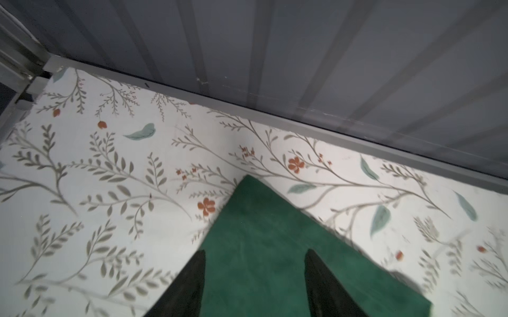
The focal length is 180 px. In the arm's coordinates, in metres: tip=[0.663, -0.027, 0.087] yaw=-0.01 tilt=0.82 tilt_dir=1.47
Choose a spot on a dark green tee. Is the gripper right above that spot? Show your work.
Dark green tee: pixel (262, 236)
Spot straight below the gripper: (245, 249)
Error right in the image ≈ 0.014 m
Error up in the image ≈ 0.010 m
Image right, in the arm's axes = (cos(yaw), sin(yaw)) = (cos(-0.01), sin(-0.01)) = (1.000, -0.010)
Image up, in the arm's axes = (-sin(yaw), cos(yaw)) = (0.010, 1.000)
Move = error right · image right + error up · image up = 0.014 · (1.000, -0.010) + 0.010 · (0.010, 1.000) = (0.014, 0.010) m
New position = tip + move = (0.663, -0.027) + (0.014, 0.010) = (0.677, -0.017) m
Length of the move = √(0.014² + 0.010²) = 0.017 m
Lined up (within 0.02 m)? 0.017 < 0.02, so yes
